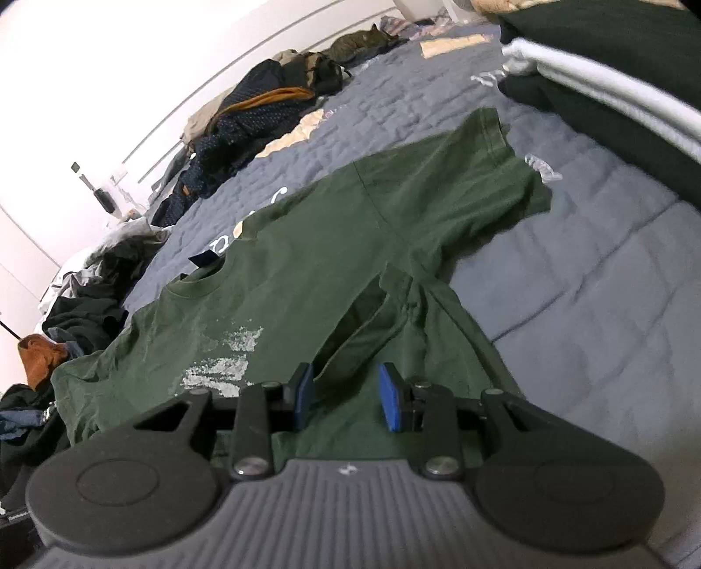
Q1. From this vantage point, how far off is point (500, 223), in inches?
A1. The depth is 9 inches.

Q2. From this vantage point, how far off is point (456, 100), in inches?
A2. The depth is 16 inches.

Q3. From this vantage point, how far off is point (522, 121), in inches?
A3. The depth is 12 inches.

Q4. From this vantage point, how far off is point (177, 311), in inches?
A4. The depth is 16 inches.

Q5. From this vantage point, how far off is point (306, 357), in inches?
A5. The depth is 10 inches.

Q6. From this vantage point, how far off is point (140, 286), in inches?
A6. The depth is 25 inches.

